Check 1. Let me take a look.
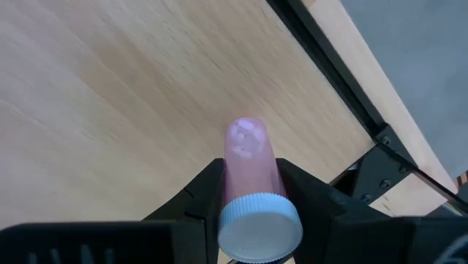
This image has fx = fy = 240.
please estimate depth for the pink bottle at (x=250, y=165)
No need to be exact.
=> ~4 in
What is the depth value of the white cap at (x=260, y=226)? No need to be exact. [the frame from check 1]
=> ~3 in
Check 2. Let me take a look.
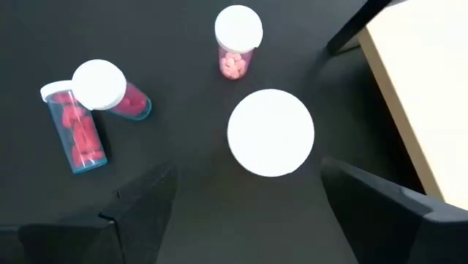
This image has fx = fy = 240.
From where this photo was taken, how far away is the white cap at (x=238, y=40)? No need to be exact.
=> ~5 in
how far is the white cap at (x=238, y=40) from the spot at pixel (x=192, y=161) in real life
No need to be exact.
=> ~4 in
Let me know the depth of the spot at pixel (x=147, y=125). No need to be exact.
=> ~7 in
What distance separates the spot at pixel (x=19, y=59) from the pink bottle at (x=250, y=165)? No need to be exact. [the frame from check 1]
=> ~4 in
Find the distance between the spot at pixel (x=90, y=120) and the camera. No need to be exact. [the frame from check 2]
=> ~7 in
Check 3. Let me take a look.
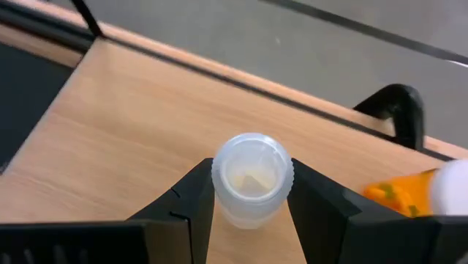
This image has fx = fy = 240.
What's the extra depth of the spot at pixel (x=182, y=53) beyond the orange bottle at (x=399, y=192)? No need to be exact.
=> ~4 in
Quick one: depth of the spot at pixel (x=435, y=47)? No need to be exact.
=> ~53 in
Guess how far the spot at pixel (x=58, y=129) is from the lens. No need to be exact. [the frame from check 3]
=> ~6 in
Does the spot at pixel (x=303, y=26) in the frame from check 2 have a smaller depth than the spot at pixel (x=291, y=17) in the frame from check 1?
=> No
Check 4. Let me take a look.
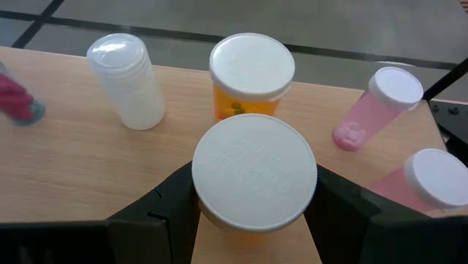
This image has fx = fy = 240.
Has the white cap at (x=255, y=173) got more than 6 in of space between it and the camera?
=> No
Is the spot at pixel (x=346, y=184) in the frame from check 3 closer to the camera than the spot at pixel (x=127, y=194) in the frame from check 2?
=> No
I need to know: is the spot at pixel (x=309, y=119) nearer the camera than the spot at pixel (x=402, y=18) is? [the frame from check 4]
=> Yes
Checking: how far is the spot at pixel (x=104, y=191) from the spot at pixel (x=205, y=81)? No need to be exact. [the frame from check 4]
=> ~4 in
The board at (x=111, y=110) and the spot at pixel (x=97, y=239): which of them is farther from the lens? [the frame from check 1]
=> The board at (x=111, y=110)
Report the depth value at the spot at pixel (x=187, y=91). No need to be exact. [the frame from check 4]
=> ~8 in
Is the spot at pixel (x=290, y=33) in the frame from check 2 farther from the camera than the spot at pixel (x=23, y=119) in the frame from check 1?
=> Yes
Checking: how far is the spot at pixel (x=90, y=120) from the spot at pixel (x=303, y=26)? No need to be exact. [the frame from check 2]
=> ~7 in
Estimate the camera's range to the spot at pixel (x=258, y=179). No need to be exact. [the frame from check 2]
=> ~7 in
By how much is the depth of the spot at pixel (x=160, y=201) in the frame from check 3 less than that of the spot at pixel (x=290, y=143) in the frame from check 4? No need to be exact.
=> 1 in
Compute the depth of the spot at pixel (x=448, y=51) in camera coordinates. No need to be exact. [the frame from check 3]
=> ~53 in
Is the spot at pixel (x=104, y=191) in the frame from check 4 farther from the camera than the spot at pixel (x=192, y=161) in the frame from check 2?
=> No
